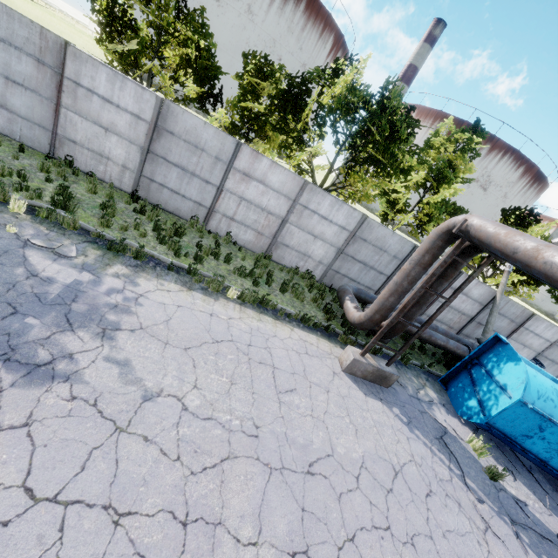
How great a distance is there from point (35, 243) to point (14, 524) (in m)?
5.36

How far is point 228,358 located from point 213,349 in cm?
42

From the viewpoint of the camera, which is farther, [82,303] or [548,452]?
[548,452]

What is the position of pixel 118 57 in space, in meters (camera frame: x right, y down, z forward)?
(-7.35, -10.13, 12.74)

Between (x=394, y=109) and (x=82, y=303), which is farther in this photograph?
(x=394, y=109)

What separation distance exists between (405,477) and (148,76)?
2038cm

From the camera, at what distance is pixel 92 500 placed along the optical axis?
339cm

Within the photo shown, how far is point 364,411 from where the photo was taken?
7297 millimetres

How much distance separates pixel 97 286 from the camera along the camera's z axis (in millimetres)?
6219

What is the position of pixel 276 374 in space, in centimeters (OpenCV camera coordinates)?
(-5, 232, 679)

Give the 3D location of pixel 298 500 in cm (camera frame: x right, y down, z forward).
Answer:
(32, 365, 461)

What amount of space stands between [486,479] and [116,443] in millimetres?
9176

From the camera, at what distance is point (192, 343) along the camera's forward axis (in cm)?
623

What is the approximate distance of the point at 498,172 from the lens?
237ft

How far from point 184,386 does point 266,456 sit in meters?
1.94

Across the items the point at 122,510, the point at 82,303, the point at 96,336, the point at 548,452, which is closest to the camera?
the point at 122,510

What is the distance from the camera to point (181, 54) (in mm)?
13508

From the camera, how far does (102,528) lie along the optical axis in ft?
10.6

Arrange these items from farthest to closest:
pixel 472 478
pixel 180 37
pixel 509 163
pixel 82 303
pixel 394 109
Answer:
pixel 509 163 > pixel 180 37 > pixel 394 109 > pixel 472 478 > pixel 82 303

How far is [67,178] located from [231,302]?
6.90 meters

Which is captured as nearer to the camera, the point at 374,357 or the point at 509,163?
the point at 374,357

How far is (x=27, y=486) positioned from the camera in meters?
3.22

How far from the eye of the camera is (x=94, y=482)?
3529 mm
